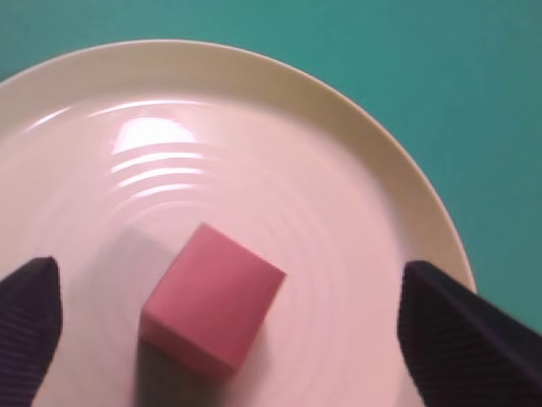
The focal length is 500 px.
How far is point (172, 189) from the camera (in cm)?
18.3
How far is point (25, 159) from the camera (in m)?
0.177
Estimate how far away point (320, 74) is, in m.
0.238
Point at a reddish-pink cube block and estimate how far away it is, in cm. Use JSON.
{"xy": [202, 315], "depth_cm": 13.1}
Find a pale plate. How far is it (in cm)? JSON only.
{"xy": [92, 162], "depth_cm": 18.2}
